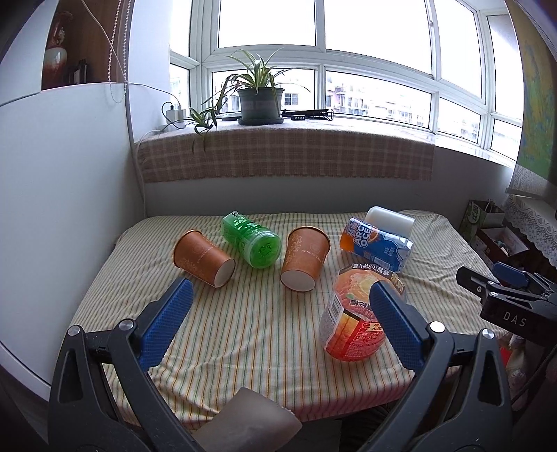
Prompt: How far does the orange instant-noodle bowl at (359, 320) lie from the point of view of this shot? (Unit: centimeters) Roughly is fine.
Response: 16 cm.

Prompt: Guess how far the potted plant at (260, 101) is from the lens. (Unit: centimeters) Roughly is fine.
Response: 55 cm.

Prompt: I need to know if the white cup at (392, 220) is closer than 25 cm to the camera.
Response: No.

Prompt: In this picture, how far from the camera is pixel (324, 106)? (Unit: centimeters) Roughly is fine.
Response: 114 cm.

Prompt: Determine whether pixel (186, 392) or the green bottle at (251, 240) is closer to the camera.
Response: Pixel (186, 392).

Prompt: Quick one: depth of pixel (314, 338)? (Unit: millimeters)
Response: 236 mm.

